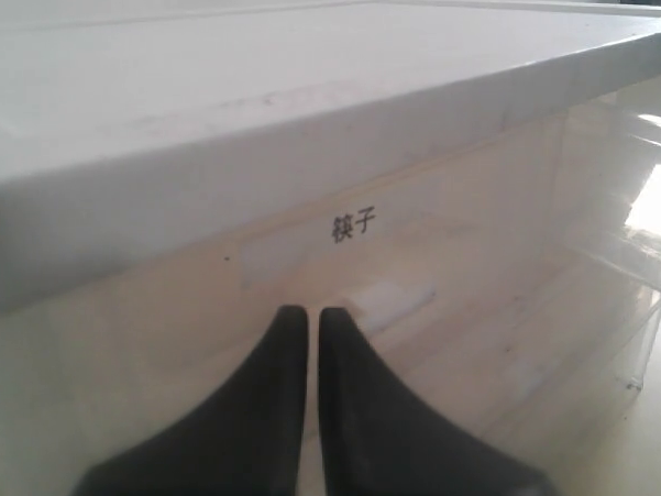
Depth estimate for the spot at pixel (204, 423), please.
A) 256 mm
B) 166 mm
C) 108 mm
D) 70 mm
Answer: D
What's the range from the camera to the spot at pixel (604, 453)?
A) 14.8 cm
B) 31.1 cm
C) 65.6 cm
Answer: B
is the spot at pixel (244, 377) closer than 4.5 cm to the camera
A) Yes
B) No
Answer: B
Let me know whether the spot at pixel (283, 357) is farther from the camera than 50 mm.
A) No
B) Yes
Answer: B
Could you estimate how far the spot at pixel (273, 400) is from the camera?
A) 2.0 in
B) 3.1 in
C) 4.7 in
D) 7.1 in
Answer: B
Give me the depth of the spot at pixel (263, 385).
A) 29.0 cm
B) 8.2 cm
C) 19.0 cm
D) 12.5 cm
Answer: B
